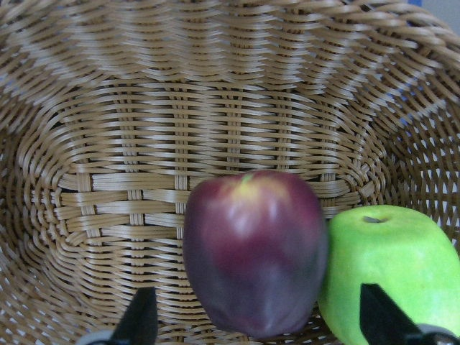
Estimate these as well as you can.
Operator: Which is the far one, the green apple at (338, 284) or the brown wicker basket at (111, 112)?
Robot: brown wicker basket
